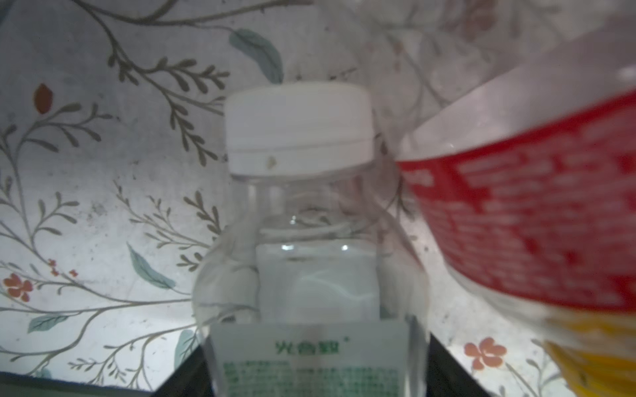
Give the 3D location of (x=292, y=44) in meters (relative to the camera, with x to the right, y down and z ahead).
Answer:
(-0.009, -0.051, 0.079)

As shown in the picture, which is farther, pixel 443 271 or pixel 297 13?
pixel 443 271

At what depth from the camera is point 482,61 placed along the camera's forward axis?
7.6 centimetres

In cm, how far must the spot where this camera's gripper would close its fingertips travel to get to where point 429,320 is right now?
5.3

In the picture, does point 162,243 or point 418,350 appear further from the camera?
point 162,243

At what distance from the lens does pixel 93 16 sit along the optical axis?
0.082 meters

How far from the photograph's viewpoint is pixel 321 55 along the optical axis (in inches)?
3.12

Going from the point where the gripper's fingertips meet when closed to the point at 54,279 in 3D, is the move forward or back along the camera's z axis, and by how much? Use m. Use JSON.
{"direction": "forward", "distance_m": 0.020}

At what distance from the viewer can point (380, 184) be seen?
0.089 m

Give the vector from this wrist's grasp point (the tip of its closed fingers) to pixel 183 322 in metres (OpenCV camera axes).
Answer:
(-0.069, 0.009, 0.021)

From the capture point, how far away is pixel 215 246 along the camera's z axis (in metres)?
0.100

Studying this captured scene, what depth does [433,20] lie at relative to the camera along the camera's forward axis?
74mm

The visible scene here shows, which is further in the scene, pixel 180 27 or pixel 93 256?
pixel 93 256

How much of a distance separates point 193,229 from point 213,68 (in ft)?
0.207

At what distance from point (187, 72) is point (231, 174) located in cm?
3.8

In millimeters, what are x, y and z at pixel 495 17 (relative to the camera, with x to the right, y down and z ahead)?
(58, -55, 72)

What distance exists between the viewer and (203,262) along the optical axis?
104mm

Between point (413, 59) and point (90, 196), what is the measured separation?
0.474 feet

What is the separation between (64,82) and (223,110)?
2.55 inches

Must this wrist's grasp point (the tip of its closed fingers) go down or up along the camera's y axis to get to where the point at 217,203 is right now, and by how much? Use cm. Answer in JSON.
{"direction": "up", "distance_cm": 4.9}

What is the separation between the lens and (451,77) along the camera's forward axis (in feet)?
0.255

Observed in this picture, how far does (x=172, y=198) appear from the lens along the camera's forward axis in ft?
0.321

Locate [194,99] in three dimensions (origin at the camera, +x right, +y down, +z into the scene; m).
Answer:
(-0.048, -0.036, 0.086)

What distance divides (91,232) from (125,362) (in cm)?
7.4

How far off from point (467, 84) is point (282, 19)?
68mm
